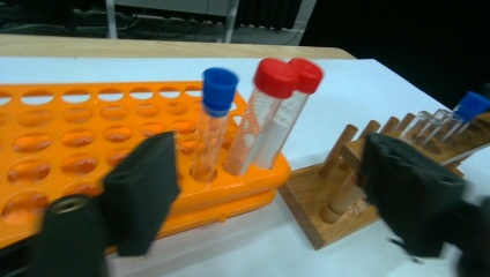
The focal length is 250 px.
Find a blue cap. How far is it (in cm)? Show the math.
Location: (220, 77)
Edge pixels: (220, 68), (220, 117)
Apparent span = 117 - 68 = 49 px
True span ~ 2.2 cm
Depth = focal length * true span / apparent span = 250 * 2.2 / 49 = 11.2 cm
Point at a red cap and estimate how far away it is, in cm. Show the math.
Location: (276, 75)
Edge pixels: (257, 71), (296, 84)
Apparent span = sqrt((296 - 257)**2 + (84 - 71)**2) = 41 px
True span ~ 1.9 cm
Depth = focal length * true span / apparent span = 250 * 1.9 / 41 = 11.6 cm
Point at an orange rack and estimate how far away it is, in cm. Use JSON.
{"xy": [74, 125], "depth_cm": 16.1}
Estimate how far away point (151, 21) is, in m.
1.887
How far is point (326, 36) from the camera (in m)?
1.412
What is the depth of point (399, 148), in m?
0.079
